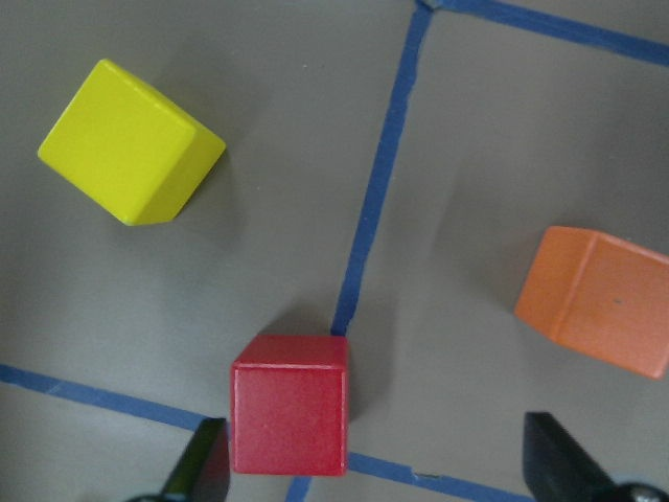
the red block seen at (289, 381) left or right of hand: Left.
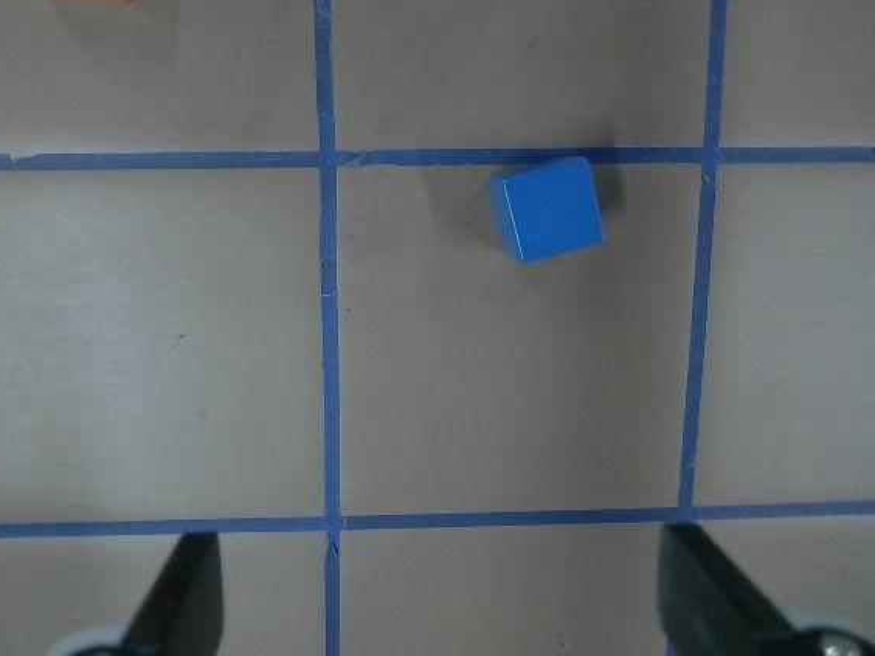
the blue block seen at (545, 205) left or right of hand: Right.
